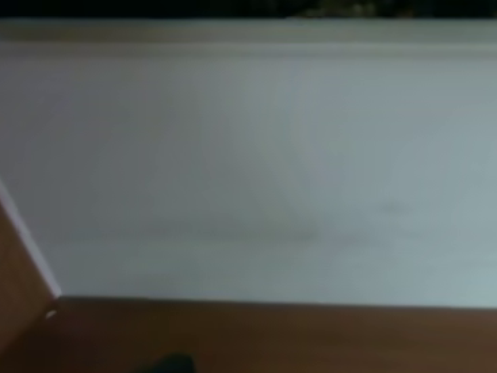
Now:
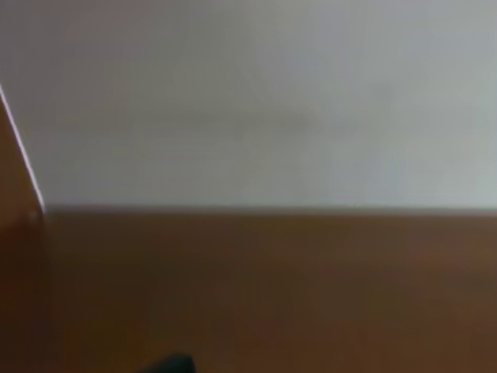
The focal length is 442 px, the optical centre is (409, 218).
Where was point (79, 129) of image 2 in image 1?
[90, 235]
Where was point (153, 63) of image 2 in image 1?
[158, 181]
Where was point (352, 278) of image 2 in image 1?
out of view
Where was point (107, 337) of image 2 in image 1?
out of view
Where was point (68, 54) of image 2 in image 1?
[74, 173]
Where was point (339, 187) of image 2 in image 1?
[344, 287]
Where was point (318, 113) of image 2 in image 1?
[323, 226]
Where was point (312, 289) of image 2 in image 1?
out of view
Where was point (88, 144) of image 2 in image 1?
[100, 247]
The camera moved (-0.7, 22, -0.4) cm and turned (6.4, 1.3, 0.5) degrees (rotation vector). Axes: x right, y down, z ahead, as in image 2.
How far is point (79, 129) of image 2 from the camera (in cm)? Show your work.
Match in image 1: (90, 235)
Lens distortion: small
Corrected for the turn = (90, 235) rotated by (-6.4, -1.3, -0.5) degrees = (71, 289)
Parallax in y = 289 − 129 = 160 px
Pixels from centre = 289 − 218 = 71 px
Depth = (focal length × move down − pixels from centre × move ahead) / parallax = (442 × 22 − 71 × (-0.4)) / 160 = (9724 − (-28.4)) / 160 = 9752.4 / 160 = 61.0 cm
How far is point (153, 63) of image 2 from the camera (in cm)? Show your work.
Match in image 1: (158, 181)
Lens distortion: small
Corrected for the turn = (158, 181) rotated by (-6.4, -1.3, -0.5) degrees = (145, 233)
Parallax in y = 233 − 63 = 170 px
Pixels from centre = 233 − 218 = 15 px
Depth = (focal length × move down − pixels from centre × move ahead) / parallax = (442 × 22 − 15 × (-0.4)) / 170 = (9724 − (-6)) / 170 = 9730 / 170 = 57.2 cm
